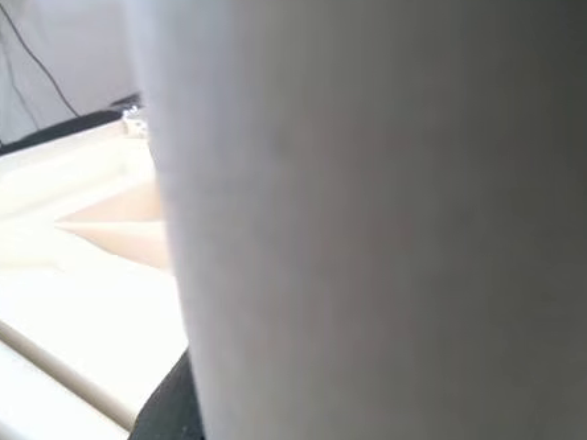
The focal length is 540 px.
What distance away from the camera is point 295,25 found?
4.4 centimetres

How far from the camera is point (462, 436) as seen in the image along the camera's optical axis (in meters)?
0.06

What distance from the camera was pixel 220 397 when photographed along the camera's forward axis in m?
0.06

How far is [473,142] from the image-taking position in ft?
0.14

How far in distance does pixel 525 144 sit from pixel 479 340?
0.02 metres

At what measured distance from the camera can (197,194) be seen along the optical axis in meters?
0.05

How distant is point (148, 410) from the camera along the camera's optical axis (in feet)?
0.24

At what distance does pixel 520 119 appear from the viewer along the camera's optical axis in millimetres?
41

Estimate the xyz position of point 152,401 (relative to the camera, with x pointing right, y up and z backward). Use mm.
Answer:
(-19, -25, -74)

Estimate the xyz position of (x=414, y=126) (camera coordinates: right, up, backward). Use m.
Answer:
(0.010, 0.008, -0.043)

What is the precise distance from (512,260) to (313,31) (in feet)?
0.09

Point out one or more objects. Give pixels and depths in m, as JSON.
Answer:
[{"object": "leg", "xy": [436, 221], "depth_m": 0.046}]

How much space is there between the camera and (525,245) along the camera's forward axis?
0.150 feet
